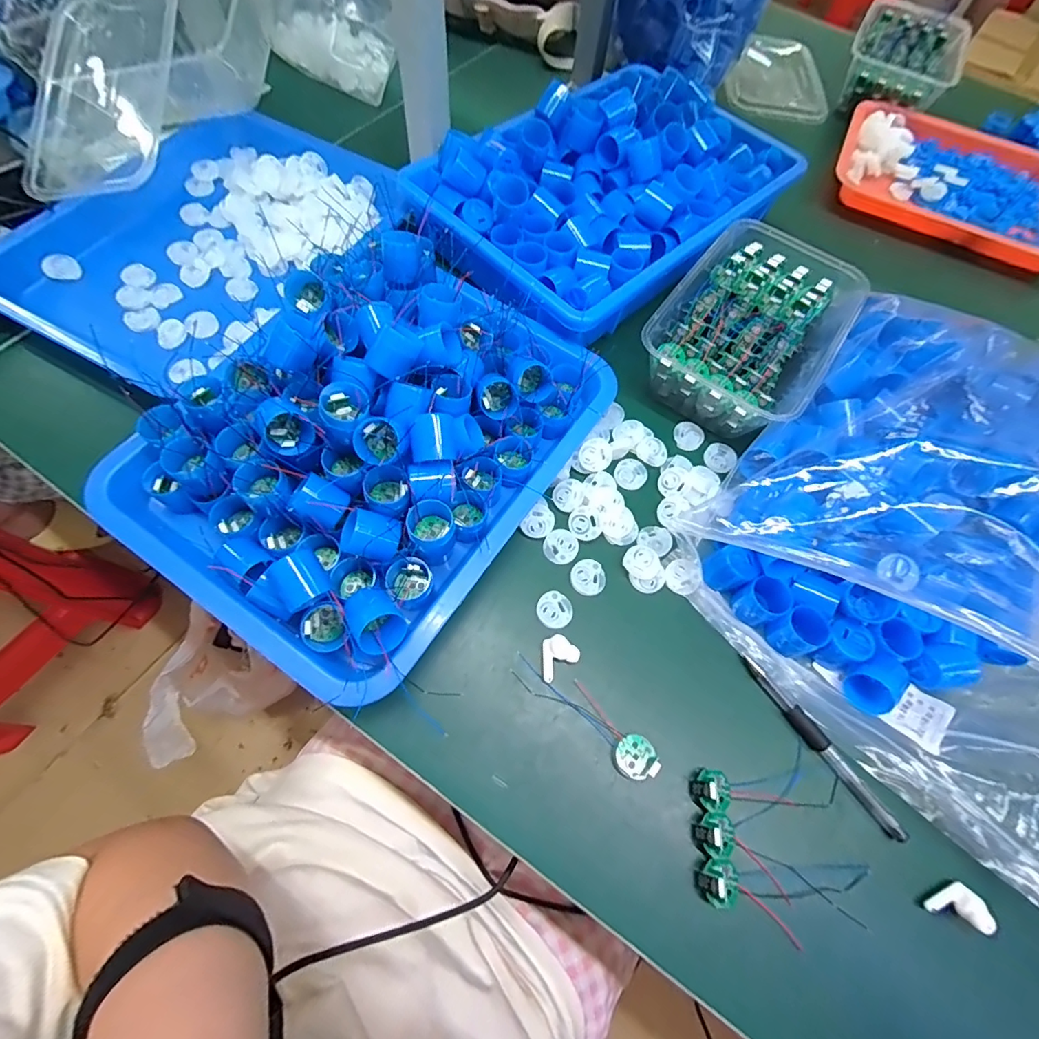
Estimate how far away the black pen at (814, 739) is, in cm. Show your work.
Edges: (746, 657), (901, 842)
Physical size across the line of sight ~ 16.0 cm
Size in the image = sqrt((901 - 746)**2 + (842 - 657)**2) = 241 px
Focal length ~ 480 px
Distance from the camera = focal length * physical size / size in the image = 480 * 16.0 / 241 = 31.9 cm
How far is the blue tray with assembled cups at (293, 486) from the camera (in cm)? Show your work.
Edges: (474, 285), (219, 620)
Physical size across the line of sight ~ 30.6 cm
Size in the image = sqrt((474 - 219)**2 + (620 - 285)**2) = 421 px
Distance from the camera = focal length * physical size / size in the image = 480 * 30.6 / 421 = 34.9 cm
